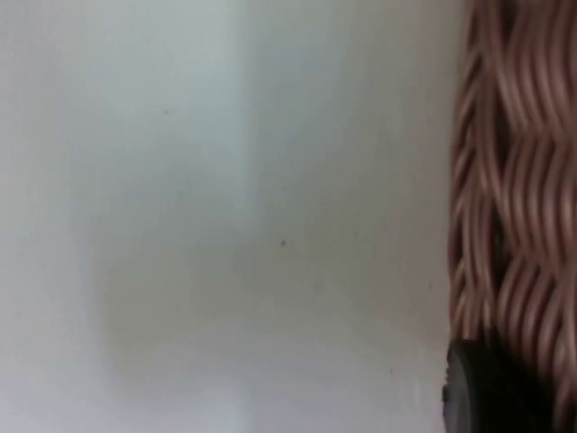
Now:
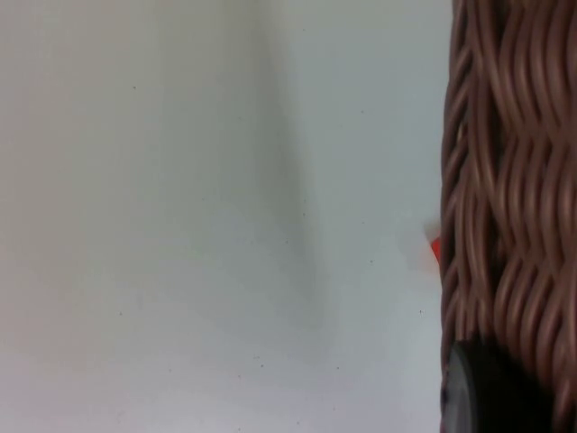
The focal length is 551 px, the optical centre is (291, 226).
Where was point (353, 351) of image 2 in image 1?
out of view
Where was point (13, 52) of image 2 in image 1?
out of view
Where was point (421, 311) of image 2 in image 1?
out of view
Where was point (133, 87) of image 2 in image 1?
out of view
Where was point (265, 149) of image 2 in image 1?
out of view
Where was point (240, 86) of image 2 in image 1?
out of view
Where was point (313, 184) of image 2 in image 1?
out of view
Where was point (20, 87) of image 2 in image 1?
out of view
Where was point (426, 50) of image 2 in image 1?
out of view
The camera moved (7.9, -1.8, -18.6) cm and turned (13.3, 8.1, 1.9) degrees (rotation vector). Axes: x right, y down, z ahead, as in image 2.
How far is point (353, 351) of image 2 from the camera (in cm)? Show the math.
In image 1: out of view, so can't triangulate
Estimated depth ≈ 38.7 cm
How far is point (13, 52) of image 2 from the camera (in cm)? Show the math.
In image 1: out of view, so can't triangulate
Estimated depth ≈ 30.1 cm
